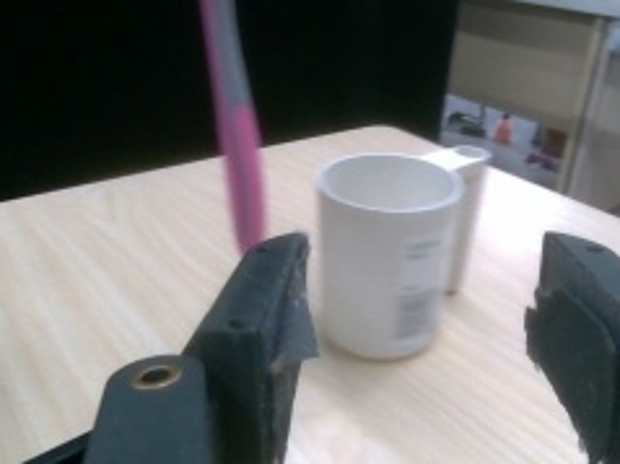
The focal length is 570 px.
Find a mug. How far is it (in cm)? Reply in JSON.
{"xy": [390, 250], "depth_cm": 27.8}
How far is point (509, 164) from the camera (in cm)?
233.3
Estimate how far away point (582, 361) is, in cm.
8.3
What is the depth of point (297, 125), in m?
1.312
